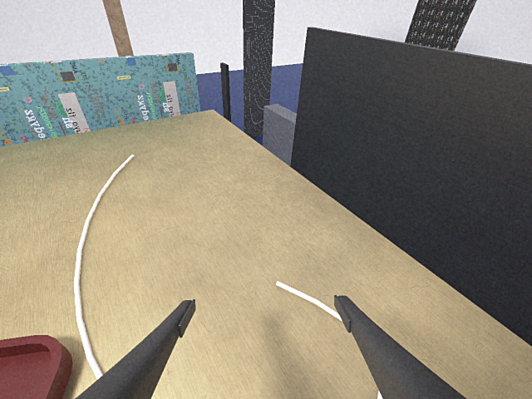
Question: Straight-line distance, gripper fingertips to the point at column 175, row 397 in m?
Answer: Distance is 0.108 m.

Question: Straight-line distance, gripper fingertips to the point at column 112, row 326 in m?
Answer: Distance is 0.155 m.

Question: Straight-line distance, gripper fingertips to the point at column 22, row 224 in m?
Answer: Distance is 0.331 m.

